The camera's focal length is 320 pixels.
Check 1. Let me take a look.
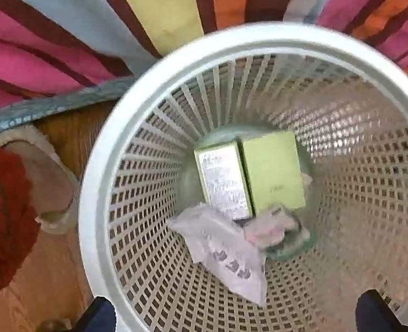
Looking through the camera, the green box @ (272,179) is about 33.0 centimetres away.
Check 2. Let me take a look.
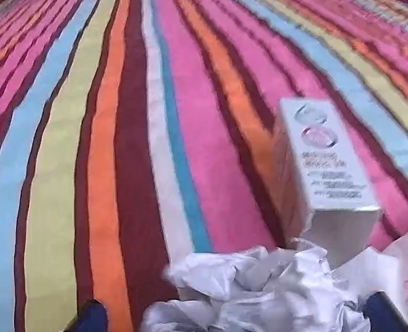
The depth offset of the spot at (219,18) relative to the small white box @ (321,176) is 27.9 centimetres.
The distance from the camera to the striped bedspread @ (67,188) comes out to 18.1 centimetres.
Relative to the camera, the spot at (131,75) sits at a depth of 27.5 centimetres.
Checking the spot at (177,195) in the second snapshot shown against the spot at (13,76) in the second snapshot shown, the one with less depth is the spot at (177,195) in the second snapshot shown.
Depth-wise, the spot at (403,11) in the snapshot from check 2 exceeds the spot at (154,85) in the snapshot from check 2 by 29.1 centimetres.
